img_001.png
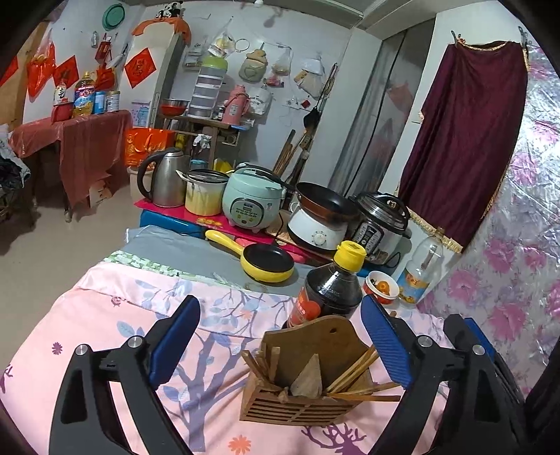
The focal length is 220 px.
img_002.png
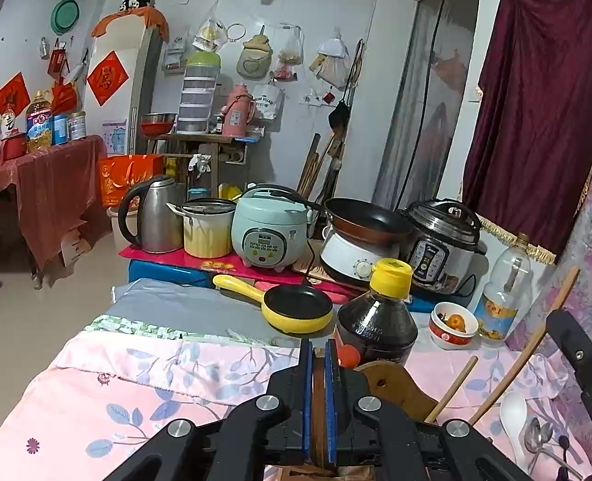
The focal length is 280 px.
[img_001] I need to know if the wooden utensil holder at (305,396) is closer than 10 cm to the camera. No
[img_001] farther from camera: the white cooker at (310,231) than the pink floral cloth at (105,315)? Yes
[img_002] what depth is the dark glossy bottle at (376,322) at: 21.7 cm
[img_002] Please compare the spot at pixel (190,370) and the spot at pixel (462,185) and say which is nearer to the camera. The spot at pixel (190,370)
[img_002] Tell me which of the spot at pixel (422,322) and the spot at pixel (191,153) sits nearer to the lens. The spot at pixel (422,322)
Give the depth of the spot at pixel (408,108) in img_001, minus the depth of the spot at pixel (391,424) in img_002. 162.9 cm
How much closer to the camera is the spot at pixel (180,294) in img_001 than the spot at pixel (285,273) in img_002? 37.6 cm
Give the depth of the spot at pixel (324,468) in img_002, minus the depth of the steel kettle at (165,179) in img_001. -53.9 cm
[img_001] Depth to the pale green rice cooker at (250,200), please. 70.0 cm
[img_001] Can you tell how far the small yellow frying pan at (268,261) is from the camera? 59.0 cm
